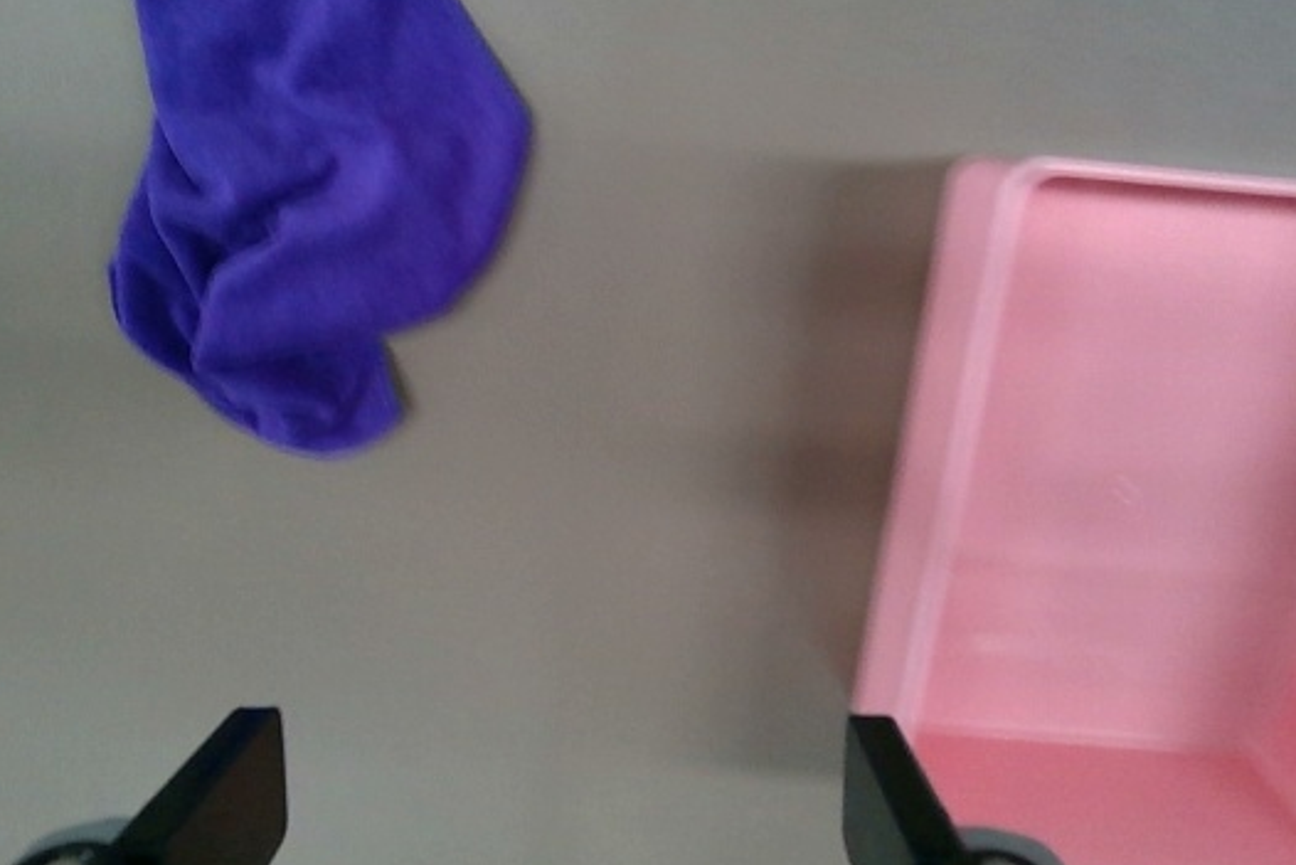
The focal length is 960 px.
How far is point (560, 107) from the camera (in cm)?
41.6
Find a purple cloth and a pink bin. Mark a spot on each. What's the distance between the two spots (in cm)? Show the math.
Purple cloth: pixel (343, 129), depth ~ 41.5 cm
Pink bin: pixel (1142, 654), depth ~ 49.0 cm
Difference across the image ~ 46.4 cm
Depth difference = 49.0 - 41.5 = 7.5 cm
Straight-line distance = sqrt(difference across the image**2 + depth difference**2) = sqrt(46.4**2 + 7.5**2) = 47.0 cm
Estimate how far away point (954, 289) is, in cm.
42.4
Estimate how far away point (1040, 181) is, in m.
0.415
